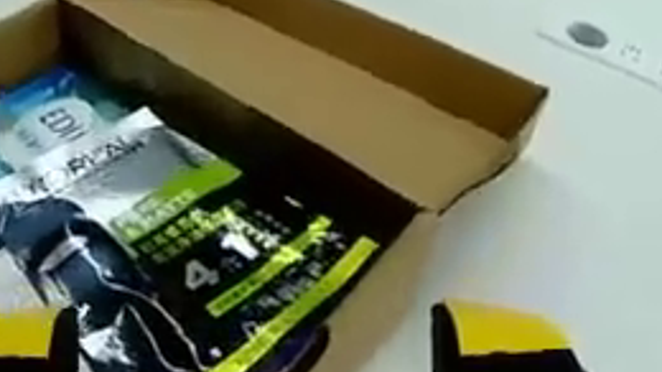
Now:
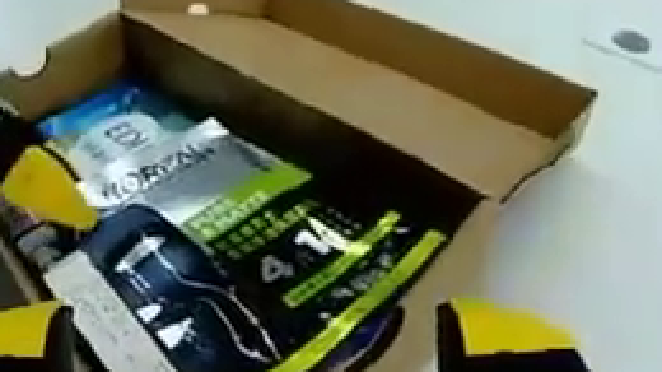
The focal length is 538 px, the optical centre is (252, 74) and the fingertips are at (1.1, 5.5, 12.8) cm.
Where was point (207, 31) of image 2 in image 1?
[143, 15]
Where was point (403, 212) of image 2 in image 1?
[334, 218]
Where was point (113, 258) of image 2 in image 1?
[36, 258]
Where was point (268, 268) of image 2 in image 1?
[192, 274]
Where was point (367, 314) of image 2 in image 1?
[295, 325]
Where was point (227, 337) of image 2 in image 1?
[149, 347]
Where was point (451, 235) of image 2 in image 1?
[386, 245]
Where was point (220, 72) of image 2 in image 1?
[151, 59]
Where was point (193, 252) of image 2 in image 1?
[116, 253]
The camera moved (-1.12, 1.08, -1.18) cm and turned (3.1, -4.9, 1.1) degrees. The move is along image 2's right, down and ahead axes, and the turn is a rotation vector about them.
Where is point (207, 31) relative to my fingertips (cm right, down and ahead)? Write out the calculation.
Same point in image 1: (143, 15)
Lens distortion: too large to triangulate
Estimated depth ≈ 37.5 cm
Right of the camera = (x − centre x) × depth / focal length = (207 − 252) × 37.5 / 538 = -3.1 cm
Down from the camera = (y − centre y) × depth / focal length = (31 − 74) × 37.5 / 538 = -3.0 cm
Offset = (right, down, depth) − fingertips = (-3.1, -3.0, 37.5) − (1.1, 5.5, 12.8) = (-4.2, -8.5, 24.7) cm
Between the fingers? no
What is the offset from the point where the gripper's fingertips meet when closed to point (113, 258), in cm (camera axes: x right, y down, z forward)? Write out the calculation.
Same point in image 1: (36, 258)
Lens distortion: too large to triangulate
Estimated depth ≈ 22.2 cm
Right of the camera ≈ -6.1 cm
Down from the camera ≈ 8.1 cm
Offset = (right, down, depth) − fingertips = (-6.1, 8.1, 22.2) − (1.1, 5.5, 12.8) = (-7.2, 2.6, 9.4) cm
Between the fingers? no
